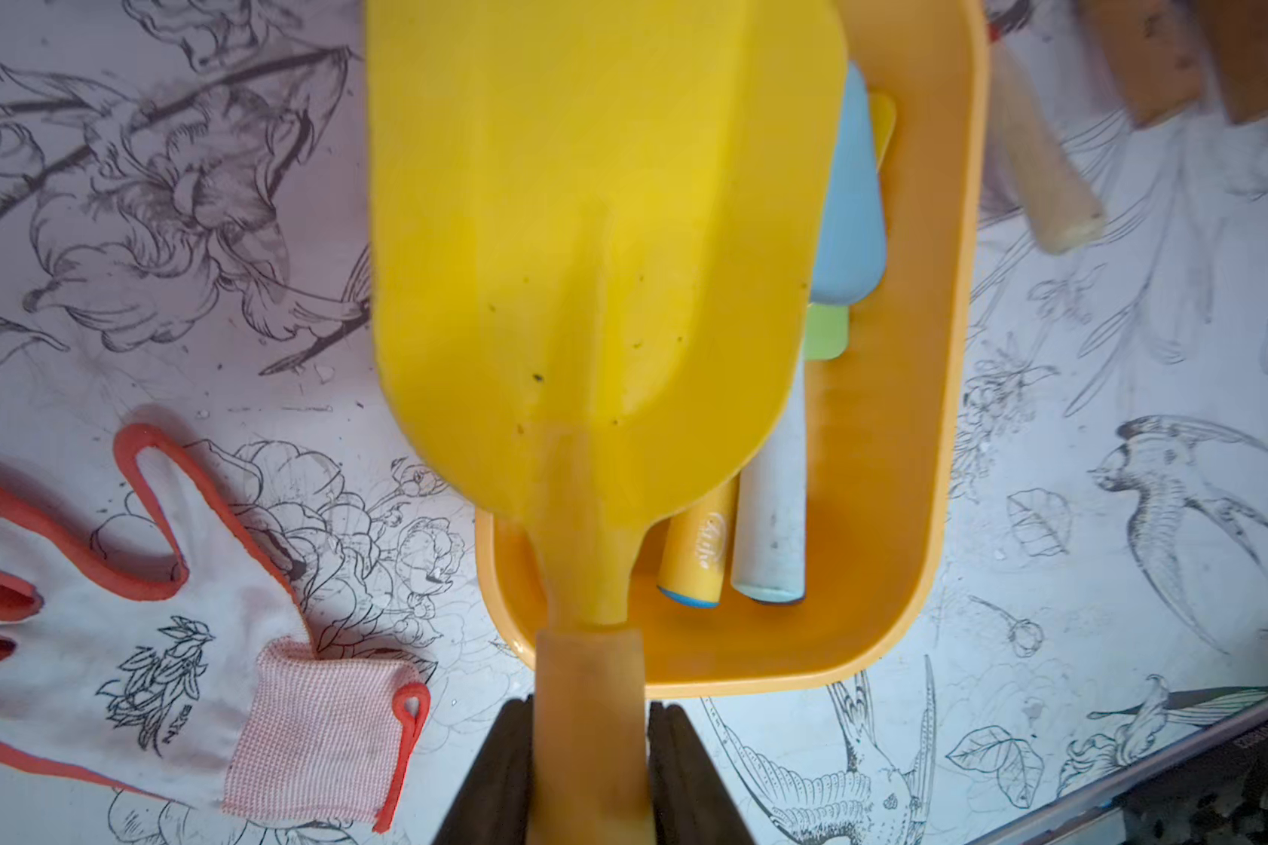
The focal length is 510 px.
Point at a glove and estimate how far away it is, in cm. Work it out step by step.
Location: (74, 670)
Edges: (119, 784), (189, 458)
Span in pixels = √((189 − 119)² + (784 − 458)²) = 333 px
True span ≈ 12.1 cm
Depth = focal length × true span / span in pixels = 510 × 12.1 / 333 = 18.5 cm
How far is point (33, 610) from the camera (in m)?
0.18
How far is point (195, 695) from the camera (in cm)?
19.7
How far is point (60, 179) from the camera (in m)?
0.18
